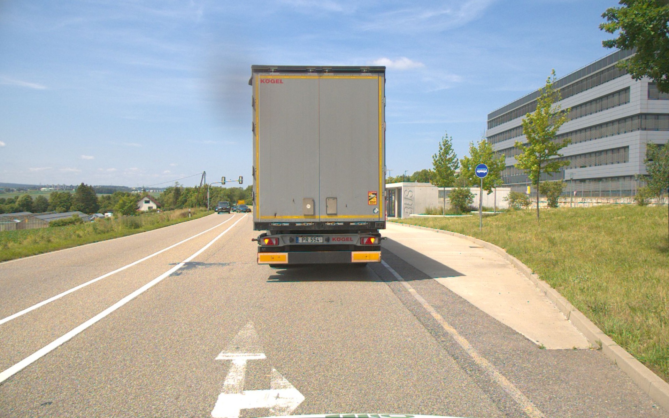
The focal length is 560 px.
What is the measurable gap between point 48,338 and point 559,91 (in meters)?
23.6

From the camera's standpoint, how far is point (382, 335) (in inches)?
258

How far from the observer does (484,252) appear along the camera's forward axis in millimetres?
17397

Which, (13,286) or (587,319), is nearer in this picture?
(587,319)

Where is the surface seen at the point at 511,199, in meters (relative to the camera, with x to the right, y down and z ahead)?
(17.72, -0.65, 58.16)

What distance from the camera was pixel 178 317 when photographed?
7584 millimetres

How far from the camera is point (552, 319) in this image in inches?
292

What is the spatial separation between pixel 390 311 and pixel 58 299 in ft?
17.8

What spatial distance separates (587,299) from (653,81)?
753 centimetres

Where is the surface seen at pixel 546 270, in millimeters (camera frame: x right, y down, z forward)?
(4120, 1238, 11220)

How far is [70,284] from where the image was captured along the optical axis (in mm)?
10905

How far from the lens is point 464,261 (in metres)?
14.7

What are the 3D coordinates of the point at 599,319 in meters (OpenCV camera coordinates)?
(3.08, 1.29, 6.68)

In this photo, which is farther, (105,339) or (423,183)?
(423,183)

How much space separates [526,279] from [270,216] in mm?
5238

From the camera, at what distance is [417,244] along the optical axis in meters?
20.7

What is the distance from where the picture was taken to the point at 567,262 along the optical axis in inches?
470

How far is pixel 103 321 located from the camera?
7269 mm

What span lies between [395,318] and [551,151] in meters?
20.8

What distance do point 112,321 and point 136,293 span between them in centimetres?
234

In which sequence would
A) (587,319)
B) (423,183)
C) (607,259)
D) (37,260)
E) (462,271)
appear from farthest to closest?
(423,183) > (37,260) > (462,271) > (607,259) > (587,319)

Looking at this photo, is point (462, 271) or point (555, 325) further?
point (462, 271)

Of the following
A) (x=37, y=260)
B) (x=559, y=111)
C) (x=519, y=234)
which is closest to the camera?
(x=37, y=260)
